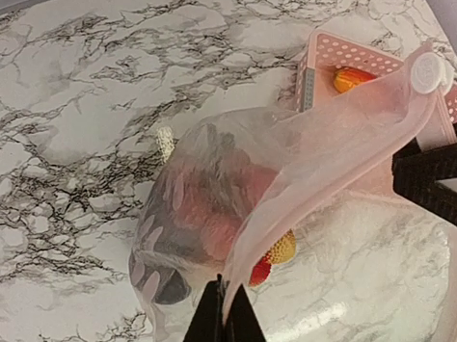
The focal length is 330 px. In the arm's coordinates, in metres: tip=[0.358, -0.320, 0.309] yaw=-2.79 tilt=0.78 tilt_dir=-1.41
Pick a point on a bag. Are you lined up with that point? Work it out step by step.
Bag: pixel (352, 250)
Spot straight below the gripper: (182, 249)
Gap right in the picture ~ 0.232 m
Gap up in the picture ~ -0.017 m
Picture right, in the arm's axes = (cos(yaw), sin(yaw)) = (cos(-2.79), sin(-2.79)) = (-0.939, -0.344)
Picture up, in the arm's axes = (-sin(yaw), cos(yaw)) = (0.344, -0.939)
Move = gap right * picture right + gap up * picture up = 0.232 * (-0.939, -0.344) + (-0.017) * (0.344, -0.939) = (-0.224, -0.064) m
New position = tip + move = (0.358, -0.320) + (-0.224, -0.064) = (0.134, -0.384) m
Distance to move = sqrt((-0.224)**2 + (-0.064)**2) = 0.233 m
Lined up (within 0.02 m)? 0.233 >= 0.02, so no
